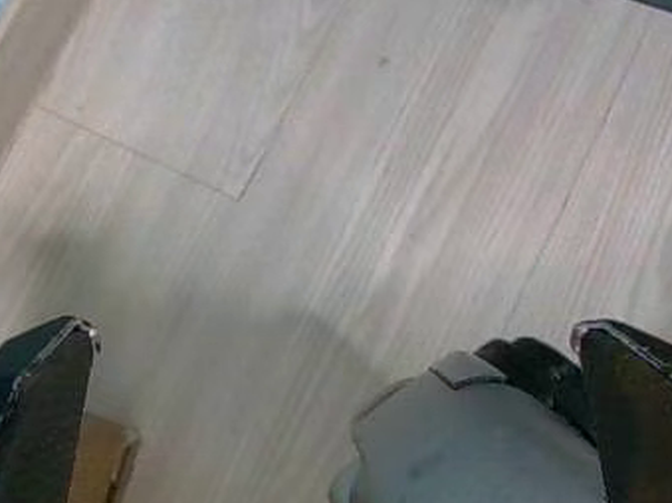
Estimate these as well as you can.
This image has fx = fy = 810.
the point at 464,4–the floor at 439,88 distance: 0.066m
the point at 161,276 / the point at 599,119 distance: 0.312m
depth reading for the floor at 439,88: 0.566m
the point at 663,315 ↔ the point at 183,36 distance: 0.378m
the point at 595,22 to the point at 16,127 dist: 0.413m
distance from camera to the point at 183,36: 0.590m
